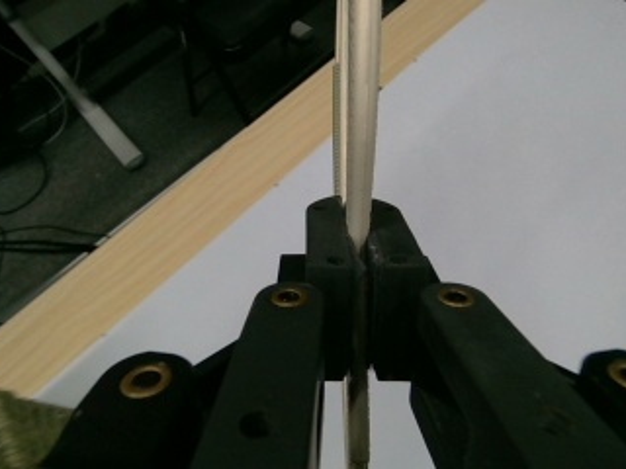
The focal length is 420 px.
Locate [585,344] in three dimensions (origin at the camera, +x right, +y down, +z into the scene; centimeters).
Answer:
(18.4, 7.5, 28.0)

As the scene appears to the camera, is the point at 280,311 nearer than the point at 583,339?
Yes

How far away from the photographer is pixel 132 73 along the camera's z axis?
1.655 m

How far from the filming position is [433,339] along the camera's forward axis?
0.232 feet

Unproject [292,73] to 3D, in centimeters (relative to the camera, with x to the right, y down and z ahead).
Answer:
(-6.8, -54.7, 143.2)

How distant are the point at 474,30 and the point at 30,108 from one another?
68.80 inches

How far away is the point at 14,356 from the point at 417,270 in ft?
1.398

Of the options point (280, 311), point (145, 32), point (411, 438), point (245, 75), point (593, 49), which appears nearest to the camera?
point (280, 311)

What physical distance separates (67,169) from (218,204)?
4.166 ft

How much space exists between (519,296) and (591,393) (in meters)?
0.270

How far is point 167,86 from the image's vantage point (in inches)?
61.67

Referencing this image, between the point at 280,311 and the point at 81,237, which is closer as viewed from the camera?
the point at 280,311

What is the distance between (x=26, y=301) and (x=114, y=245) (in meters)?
1.008

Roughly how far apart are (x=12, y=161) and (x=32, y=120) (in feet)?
0.641

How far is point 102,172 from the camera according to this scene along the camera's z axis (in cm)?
139.8

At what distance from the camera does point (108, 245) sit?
1.402 feet

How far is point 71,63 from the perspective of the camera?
5.082 feet

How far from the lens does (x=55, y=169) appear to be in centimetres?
145.2

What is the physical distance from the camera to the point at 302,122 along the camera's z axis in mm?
460

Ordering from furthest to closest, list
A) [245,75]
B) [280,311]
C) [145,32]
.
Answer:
[145,32]
[245,75]
[280,311]

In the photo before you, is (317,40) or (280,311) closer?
(280,311)

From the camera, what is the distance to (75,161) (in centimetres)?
145.2

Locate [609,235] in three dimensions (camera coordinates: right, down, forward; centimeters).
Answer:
(22.6, 0.1, 31.5)
